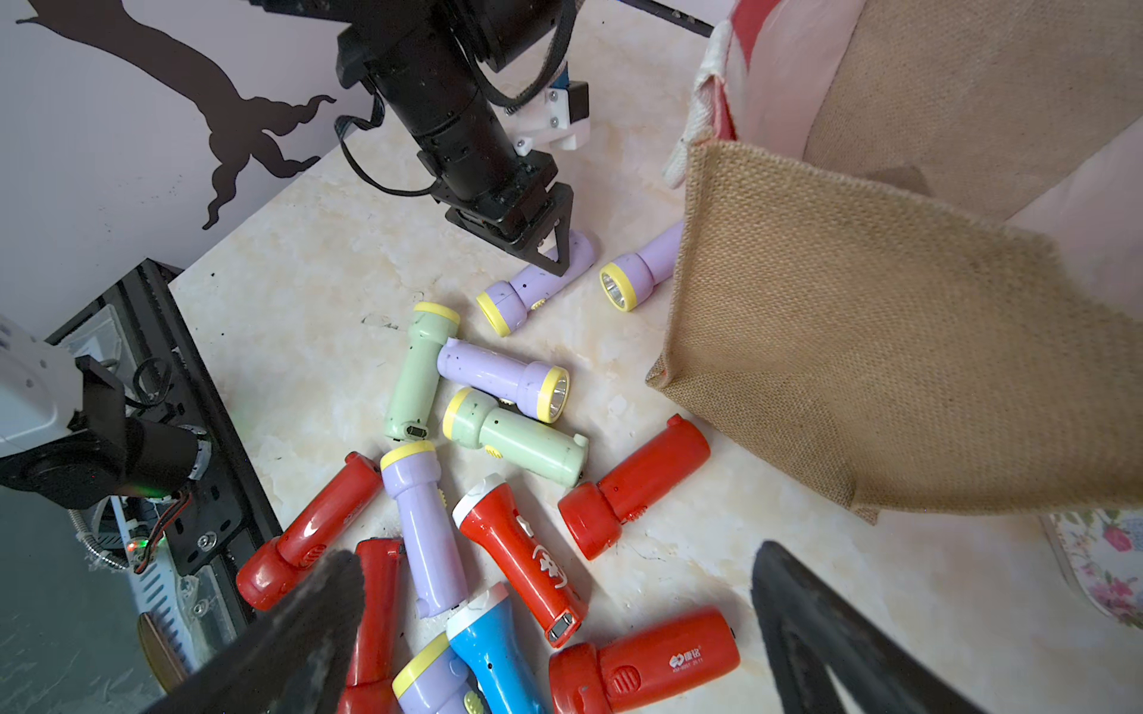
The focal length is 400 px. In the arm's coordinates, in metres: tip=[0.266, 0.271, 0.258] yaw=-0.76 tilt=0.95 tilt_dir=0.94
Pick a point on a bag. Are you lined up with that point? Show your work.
Bag: pixel (865, 341)
Where the gripper would land if lowered straight down: (610, 566)
Gap right in the picture: about 0.132 m
Gap up in the picture: about 0.090 m
Picture right, in the arm's axes = (cos(yaw), sin(yaw)) = (cos(-0.76), sin(-0.76)) = (0.725, -0.689)
Picture up, in the arm's axes = (-sin(yaw), cos(yaw)) = (0.689, 0.725)
Move = gap right * picture right + gap up * picture up = 0.132 * (0.725, -0.689) + 0.090 * (0.689, 0.725) = (0.158, -0.026) m
Target = tip + move = (0.266, 0.271) + (0.158, -0.026) = (0.424, 0.245) m
Distance to move = sqrt(0.158^2 + (-0.026)^2) = 0.160 m
Lined up (within 0.02 m)? 0.160 >= 0.02, so no
